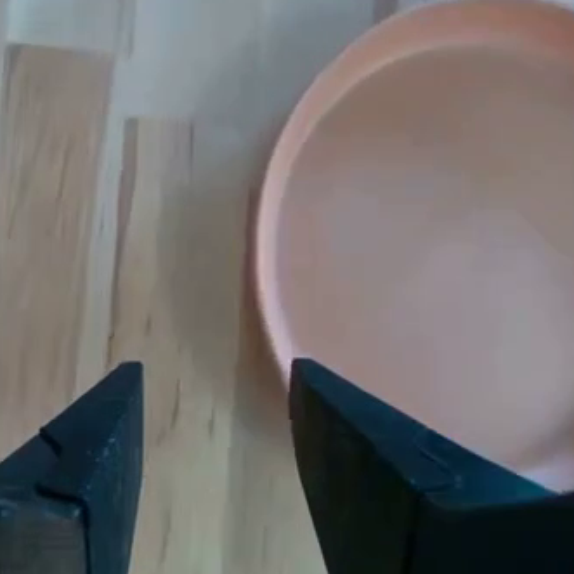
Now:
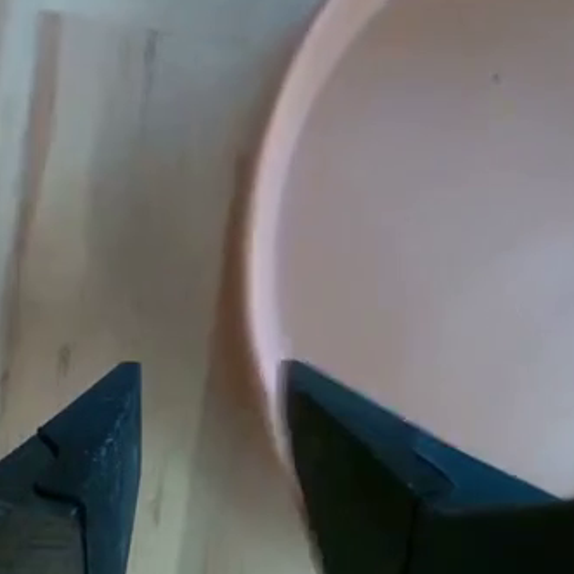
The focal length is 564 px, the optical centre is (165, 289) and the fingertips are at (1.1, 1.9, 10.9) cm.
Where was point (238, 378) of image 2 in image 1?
[258, 342]
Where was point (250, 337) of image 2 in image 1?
[264, 319]
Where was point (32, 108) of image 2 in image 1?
[121, 182]
